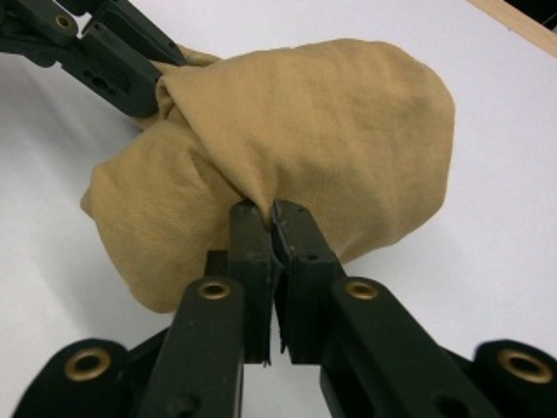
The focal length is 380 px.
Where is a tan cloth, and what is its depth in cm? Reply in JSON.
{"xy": [310, 126], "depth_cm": 11.1}
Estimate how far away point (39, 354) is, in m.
0.126
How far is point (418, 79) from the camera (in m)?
0.105
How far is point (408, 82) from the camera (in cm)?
10.9
